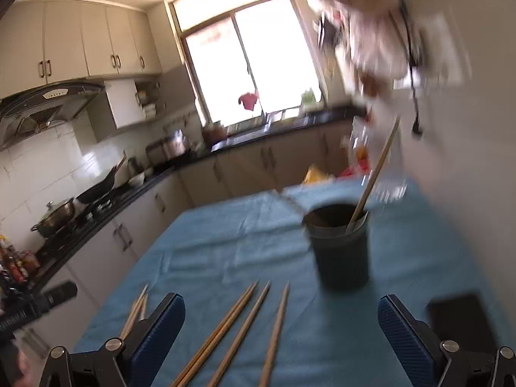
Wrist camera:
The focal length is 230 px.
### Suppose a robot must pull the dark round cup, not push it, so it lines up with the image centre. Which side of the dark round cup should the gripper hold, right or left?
left

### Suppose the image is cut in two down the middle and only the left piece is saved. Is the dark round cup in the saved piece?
no

